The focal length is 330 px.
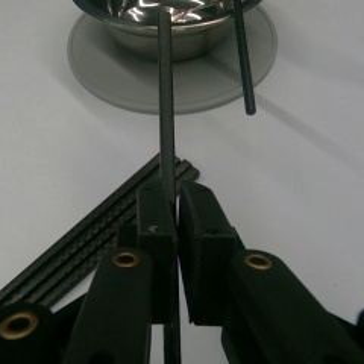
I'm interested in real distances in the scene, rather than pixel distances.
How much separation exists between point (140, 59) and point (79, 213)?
124 millimetres

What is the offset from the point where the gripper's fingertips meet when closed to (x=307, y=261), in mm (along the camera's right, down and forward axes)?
(67, 33, 60)

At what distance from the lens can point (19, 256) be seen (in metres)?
0.17

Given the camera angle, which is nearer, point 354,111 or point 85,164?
point 85,164

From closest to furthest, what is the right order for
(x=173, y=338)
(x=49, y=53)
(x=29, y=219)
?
(x=173, y=338) < (x=29, y=219) < (x=49, y=53)

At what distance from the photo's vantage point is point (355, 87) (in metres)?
0.24

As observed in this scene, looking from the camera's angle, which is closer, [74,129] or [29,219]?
[29,219]

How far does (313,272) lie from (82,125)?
15.9cm

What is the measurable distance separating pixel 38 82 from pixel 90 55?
0.04 m

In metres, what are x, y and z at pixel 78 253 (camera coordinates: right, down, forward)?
(-0.053, 0.037, 0.164)

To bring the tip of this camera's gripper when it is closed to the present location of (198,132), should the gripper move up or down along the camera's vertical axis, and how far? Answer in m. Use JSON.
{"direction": "up", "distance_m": 0.038}

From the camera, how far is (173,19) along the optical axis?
25.7cm

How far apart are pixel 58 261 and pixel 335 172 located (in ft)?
0.53

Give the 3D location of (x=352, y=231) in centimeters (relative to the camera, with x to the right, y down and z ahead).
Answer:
(8.7, 2.5, 18.2)

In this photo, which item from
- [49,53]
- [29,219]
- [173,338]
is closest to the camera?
[173,338]

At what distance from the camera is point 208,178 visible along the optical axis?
19.5 centimetres

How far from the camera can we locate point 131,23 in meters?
0.19

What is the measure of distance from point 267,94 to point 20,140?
0.17 m

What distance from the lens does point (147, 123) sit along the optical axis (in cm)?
21.5

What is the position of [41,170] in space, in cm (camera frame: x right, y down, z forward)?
(-8.6, -0.7, 19.3)

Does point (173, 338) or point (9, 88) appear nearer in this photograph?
point (173, 338)

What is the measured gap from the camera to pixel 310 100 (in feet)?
0.75

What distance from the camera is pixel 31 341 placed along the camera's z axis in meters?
0.05

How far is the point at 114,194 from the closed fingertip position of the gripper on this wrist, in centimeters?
7.6

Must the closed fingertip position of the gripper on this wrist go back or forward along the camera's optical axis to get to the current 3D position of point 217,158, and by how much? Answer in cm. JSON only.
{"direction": "forward", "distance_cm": 9.0}

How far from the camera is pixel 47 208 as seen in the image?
180 millimetres

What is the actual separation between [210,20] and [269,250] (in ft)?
0.43
